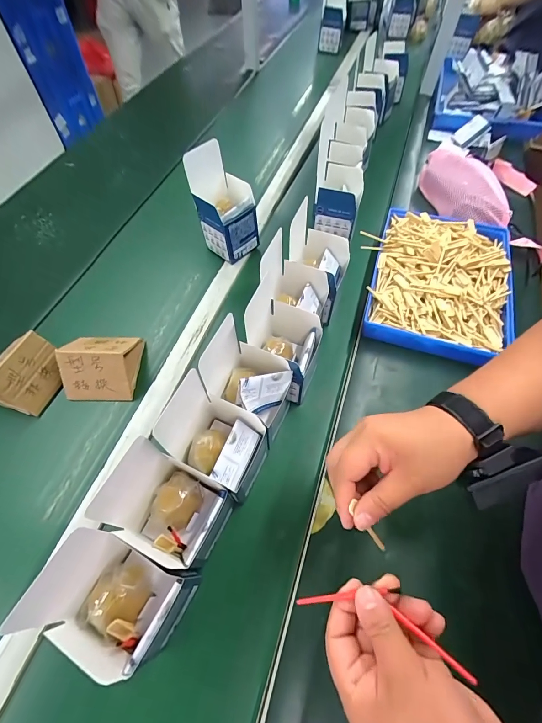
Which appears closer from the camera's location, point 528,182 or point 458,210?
point 458,210

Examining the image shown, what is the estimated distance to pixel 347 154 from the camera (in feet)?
2.333

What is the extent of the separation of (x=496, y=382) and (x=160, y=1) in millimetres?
2079

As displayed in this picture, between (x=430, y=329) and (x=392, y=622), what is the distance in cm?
42.4

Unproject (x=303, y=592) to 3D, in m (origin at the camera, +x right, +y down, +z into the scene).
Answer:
(0.039, 0.277, 0.401)

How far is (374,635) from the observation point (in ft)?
0.785

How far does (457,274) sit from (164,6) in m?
1.858

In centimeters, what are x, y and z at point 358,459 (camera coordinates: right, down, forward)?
(7.5, 8.5, 28.8)

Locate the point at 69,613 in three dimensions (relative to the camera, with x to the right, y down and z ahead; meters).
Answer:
(-0.189, 0.236, 0.312)

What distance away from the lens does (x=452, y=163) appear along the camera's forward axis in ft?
2.548

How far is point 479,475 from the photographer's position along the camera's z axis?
28.7 cm

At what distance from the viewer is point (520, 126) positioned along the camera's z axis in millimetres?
858

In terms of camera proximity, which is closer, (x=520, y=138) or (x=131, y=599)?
(x=131, y=599)

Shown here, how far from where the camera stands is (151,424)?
50.6 centimetres

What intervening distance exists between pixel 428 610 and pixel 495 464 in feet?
0.418

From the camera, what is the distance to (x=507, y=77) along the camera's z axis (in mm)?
914

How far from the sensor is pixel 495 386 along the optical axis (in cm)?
31.5

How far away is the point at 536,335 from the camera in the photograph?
1.049 feet

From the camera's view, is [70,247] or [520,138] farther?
[520,138]

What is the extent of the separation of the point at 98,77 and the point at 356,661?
2.963m

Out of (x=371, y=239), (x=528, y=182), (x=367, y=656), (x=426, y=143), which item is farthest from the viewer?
(x=426, y=143)

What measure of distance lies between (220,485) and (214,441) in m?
0.049

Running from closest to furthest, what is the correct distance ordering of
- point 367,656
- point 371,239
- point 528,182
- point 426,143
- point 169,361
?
point 367,656 → point 169,361 → point 371,239 → point 528,182 → point 426,143
